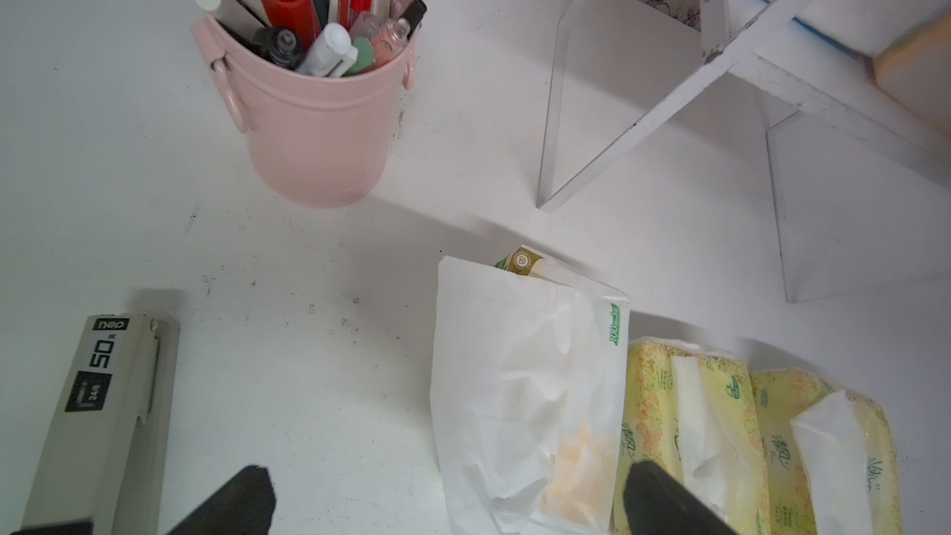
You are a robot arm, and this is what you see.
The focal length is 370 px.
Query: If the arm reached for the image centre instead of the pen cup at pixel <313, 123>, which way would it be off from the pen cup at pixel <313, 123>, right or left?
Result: right
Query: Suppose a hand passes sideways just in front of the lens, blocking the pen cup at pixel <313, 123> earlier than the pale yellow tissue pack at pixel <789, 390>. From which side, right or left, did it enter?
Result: left
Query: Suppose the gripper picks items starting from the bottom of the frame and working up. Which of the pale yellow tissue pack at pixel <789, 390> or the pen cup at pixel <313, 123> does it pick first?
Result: the pale yellow tissue pack
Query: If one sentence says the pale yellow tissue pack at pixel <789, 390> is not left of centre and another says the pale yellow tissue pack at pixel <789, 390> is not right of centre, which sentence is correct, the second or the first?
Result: the first
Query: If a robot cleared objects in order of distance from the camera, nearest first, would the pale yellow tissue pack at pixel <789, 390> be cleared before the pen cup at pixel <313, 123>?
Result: no
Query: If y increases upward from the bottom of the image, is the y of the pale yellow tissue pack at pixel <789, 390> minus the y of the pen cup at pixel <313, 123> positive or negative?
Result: negative
